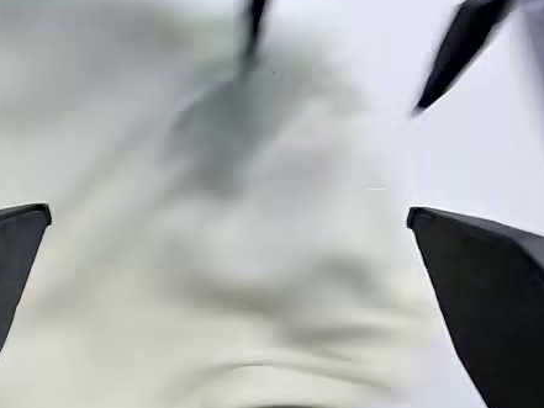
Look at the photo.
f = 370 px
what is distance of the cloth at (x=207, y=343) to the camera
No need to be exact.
about 16 centimeters

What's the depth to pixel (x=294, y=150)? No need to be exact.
about 23 centimeters

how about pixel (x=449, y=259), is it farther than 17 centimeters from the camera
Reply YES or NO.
NO

